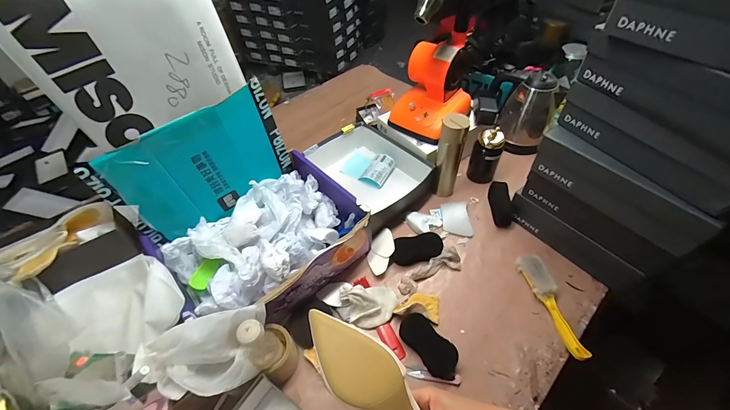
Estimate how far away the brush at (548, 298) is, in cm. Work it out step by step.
Edge pixels: (524, 256), (587, 358)
True size across the view ≈ 26.1 cm
Apparent size = √((587 − 524)² + (358 − 256)²) = 120 px
Focal length ≈ 320 px
Depth = focal length × true size ÷ apparent size = 320 × 26.1 ÷ 120 = 69.6 cm
